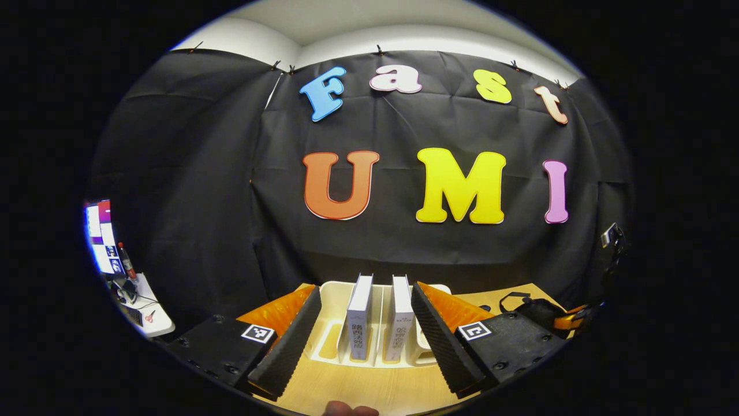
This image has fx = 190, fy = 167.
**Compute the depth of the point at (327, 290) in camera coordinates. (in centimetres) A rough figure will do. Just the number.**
44

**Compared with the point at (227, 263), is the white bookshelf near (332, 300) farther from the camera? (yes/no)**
No

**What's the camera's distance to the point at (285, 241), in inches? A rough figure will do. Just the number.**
30

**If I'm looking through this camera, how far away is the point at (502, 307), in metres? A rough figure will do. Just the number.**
0.45

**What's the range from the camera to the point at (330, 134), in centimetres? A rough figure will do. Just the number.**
72

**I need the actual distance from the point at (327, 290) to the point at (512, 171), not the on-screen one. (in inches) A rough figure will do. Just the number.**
31

